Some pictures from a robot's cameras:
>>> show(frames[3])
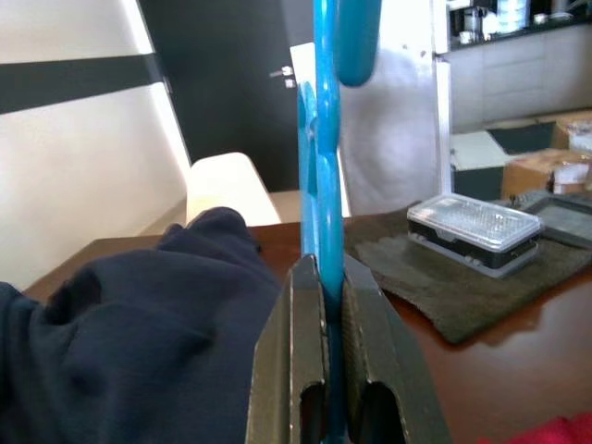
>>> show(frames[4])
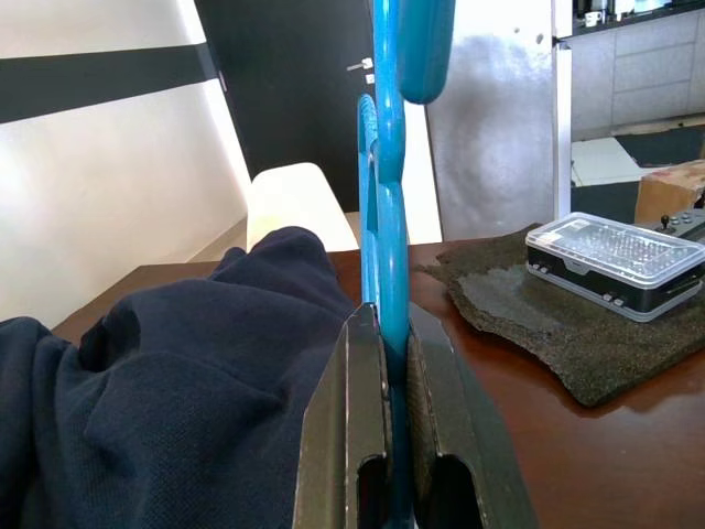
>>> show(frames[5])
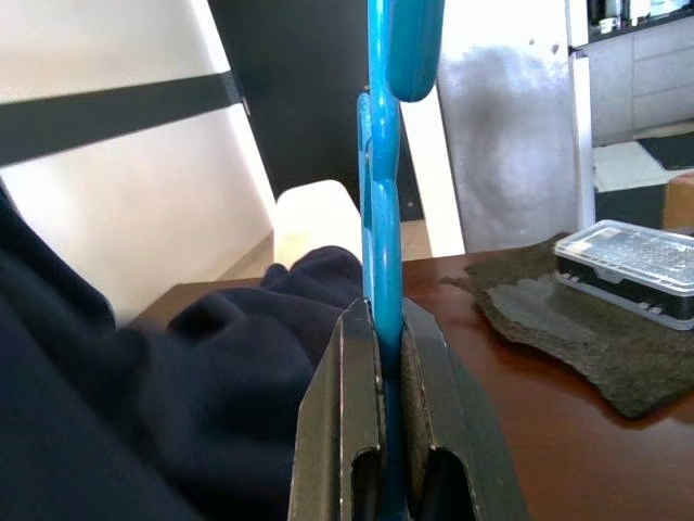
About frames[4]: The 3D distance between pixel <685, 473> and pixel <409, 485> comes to 30 cm.
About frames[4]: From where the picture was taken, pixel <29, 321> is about 23 cm away.
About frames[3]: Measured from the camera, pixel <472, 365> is 34 cm away.
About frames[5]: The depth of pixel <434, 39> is 8 cm.
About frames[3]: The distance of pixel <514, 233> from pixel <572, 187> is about 124 cm.
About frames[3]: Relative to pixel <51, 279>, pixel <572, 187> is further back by 67 cm.
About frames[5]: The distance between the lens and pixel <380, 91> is 9 cm.
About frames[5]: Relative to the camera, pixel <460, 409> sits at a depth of 7 cm.
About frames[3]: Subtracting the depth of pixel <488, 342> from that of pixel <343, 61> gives -28 cm.
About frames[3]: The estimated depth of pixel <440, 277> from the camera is 45 cm.
